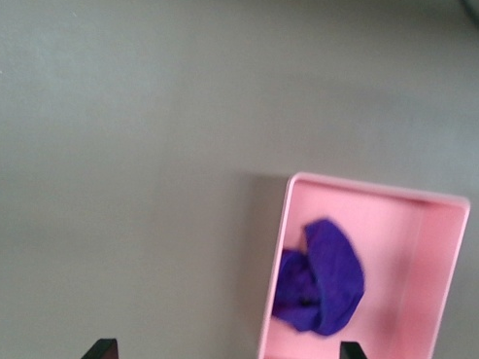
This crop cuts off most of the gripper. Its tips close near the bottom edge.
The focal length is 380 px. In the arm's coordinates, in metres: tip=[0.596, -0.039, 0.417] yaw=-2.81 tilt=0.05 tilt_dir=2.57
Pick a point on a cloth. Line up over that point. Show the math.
Cloth: at (325, 275)
Spot straight below the gripper: (240, 209)
Error right in the image ≈ 0.123 m
Error up in the image ≈ -0.094 m
Image right, in the arm's axes = (cos(yaw), sin(yaw)) = (cos(-2.81), sin(-2.81)) = (-0.946, -0.326)
Image up, in the arm's axes = (-sin(yaw), cos(yaw)) = (0.326, -0.946)
Move = error right × image right + error up × image up = 0.123 × (-0.946, -0.326) + (-0.094) × (0.326, -0.946) = (-0.147, 0.049) m
New position = tip + move = (0.596, -0.039) + (-0.147, 0.049) = (0.449, 0.010) m
Length of the move = √((-0.147)² + 0.049²) = 0.155 m
Already lined up (within 0.02 m)? 0.155 ≥ 0.02, so no
